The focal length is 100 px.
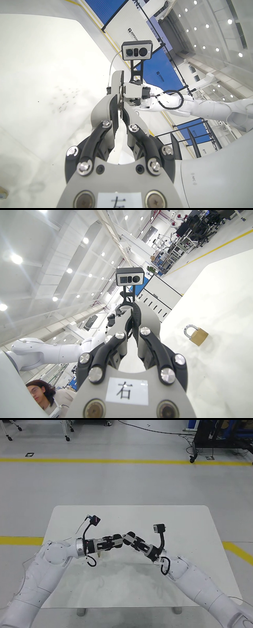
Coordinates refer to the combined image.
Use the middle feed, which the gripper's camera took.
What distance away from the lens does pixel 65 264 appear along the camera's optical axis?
3.271 meters

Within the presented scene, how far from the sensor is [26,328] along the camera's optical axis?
11.788ft

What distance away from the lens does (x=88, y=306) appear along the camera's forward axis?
6349mm

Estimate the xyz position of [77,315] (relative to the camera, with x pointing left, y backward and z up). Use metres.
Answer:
(2.891, -5.752, -0.065)

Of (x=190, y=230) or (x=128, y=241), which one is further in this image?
(x=128, y=241)

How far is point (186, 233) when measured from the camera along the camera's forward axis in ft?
11.554

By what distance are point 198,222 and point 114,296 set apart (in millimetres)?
4993

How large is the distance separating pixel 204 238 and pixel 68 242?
471.5cm

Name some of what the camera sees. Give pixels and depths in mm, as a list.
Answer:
- brass padlock (196, 336): 261 mm

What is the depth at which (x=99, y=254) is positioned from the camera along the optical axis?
4446mm

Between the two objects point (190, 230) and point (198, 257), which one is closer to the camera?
point (198, 257)

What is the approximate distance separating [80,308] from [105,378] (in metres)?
6.465

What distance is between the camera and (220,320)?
0.244 m

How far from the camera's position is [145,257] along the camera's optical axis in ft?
16.035

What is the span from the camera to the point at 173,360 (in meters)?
0.070

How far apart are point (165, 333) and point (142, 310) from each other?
425 millimetres

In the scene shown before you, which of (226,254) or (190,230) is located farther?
(190,230)

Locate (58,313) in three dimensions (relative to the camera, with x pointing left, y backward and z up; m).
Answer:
(3.270, -4.665, 0.009)
